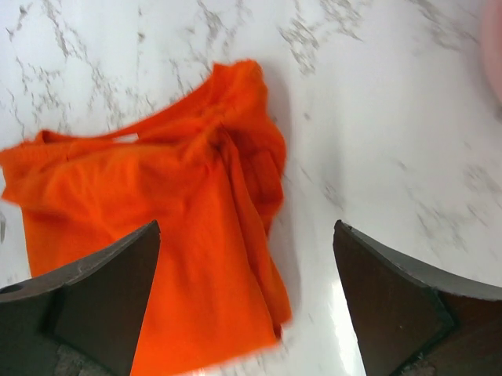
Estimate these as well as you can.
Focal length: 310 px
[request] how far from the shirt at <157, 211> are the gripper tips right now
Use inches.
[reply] I'd put it at 3.8 inches.
